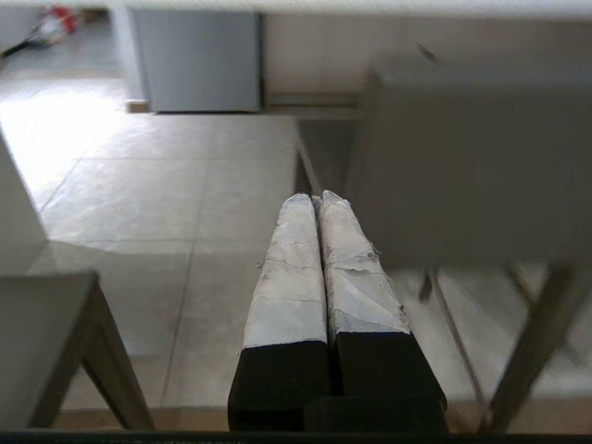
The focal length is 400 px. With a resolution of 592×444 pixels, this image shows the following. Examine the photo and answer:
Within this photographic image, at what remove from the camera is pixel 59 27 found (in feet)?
11.299

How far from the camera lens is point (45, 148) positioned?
6.181 feet

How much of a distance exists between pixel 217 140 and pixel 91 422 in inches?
56.65

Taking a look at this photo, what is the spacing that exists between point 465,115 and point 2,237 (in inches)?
49.08

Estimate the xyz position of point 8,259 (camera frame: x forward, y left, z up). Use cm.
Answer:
(113.4, 84.5, -11.0)

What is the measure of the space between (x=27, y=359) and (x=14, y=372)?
1.4 centimetres

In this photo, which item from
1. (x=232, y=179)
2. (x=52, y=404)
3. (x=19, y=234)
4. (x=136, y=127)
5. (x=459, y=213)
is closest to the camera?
(x=52, y=404)

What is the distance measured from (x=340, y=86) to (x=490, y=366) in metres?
1.767

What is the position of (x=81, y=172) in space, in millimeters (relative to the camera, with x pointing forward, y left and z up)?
(1718, 942, 219)

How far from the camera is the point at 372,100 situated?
37.2 centimetres

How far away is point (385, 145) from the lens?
1.300 ft

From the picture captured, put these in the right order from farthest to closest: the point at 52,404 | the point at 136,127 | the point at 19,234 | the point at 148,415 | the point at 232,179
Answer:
1. the point at 136,127
2. the point at 232,179
3. the point at 19,234
4. the point at 148,415
5. the point at 52,404

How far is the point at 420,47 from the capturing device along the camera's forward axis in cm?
191.1

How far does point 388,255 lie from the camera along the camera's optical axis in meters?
0.488

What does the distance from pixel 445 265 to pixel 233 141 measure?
1.652 metres

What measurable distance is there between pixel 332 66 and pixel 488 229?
2.005 metres

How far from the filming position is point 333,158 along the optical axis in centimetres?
66.9

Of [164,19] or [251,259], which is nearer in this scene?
[251,259]

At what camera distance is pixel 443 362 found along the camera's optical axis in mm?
1042

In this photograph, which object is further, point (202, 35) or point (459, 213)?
point (202, 35)

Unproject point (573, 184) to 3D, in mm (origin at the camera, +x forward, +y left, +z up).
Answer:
(452, -305, 41)

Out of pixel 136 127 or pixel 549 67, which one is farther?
pixel 136 127

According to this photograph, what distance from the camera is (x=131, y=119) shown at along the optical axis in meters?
2.182
